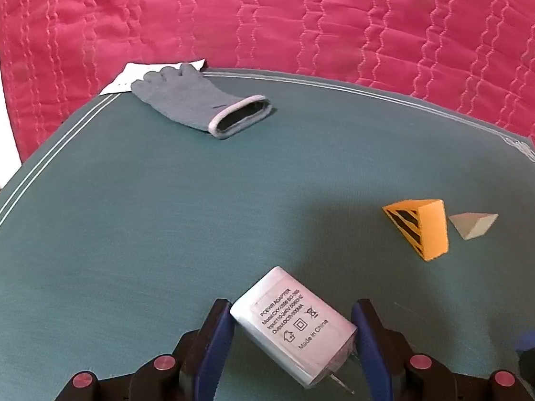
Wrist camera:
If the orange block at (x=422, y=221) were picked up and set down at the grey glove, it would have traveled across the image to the left.
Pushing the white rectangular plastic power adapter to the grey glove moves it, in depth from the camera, farther
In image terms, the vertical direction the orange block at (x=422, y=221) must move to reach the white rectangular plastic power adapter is down.
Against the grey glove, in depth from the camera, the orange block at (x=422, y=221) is closer.
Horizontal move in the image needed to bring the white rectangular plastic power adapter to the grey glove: left.
